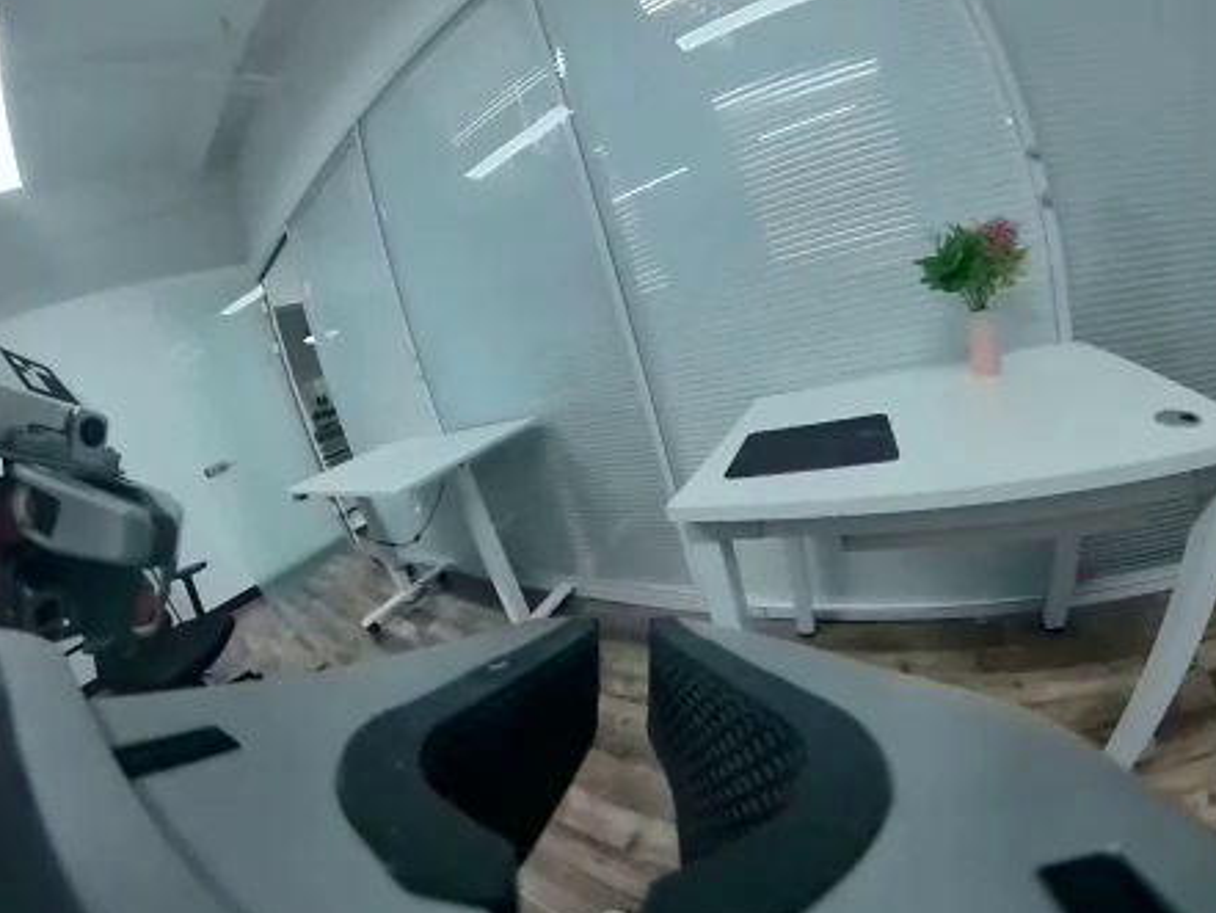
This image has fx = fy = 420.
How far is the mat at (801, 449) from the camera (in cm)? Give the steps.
Physical size ≈ 26.8 cm
Edge pixels: (734, 459), (895, 436)
Size in the image = √((895 − 734)² + (459 − 436)²) = 163 px
Depth = focal length × physical size ÷ size in the image = 420 × 26.8 ÷ 163 = 69.1 cm
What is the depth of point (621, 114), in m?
1.060
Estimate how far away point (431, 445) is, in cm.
160.5
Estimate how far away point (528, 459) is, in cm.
164.4
